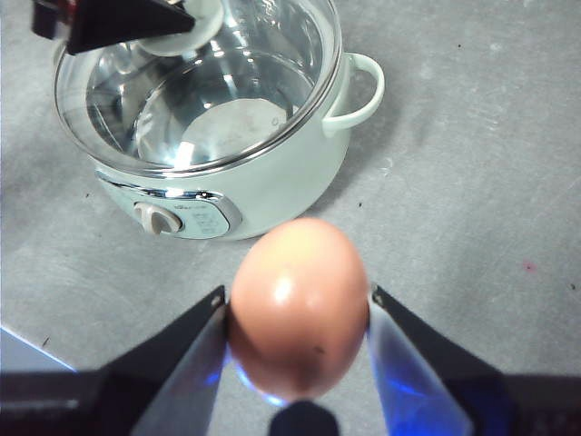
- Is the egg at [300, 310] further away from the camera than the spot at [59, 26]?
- no
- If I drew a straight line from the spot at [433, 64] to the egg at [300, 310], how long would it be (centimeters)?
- 45.9cm
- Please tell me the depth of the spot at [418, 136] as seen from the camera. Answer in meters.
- 0.443m
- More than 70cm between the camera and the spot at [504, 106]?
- no
